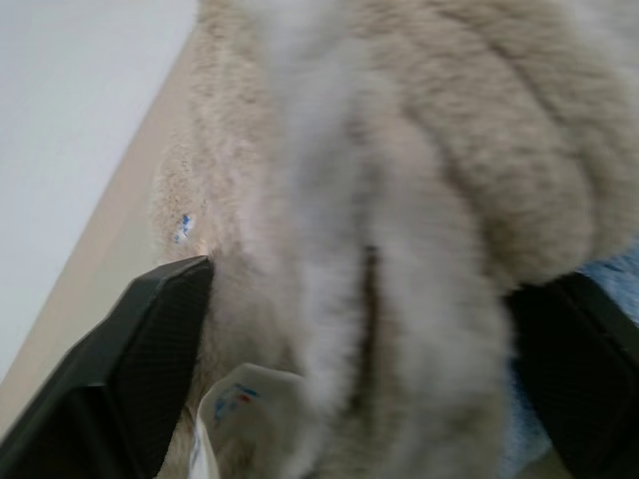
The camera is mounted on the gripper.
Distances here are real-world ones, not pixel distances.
Operator: Work out how far point x=276, y=401 is from point x=349, y=381.
Robot: 1.9 cm
Operator: Need depth of the white tag at x=235, y=409 from the camera.
Robot: 7.7 cm
Operator: Work out how far point x=261, y=95 is from the camera's viewpoint.
Robot: 7.5 cm
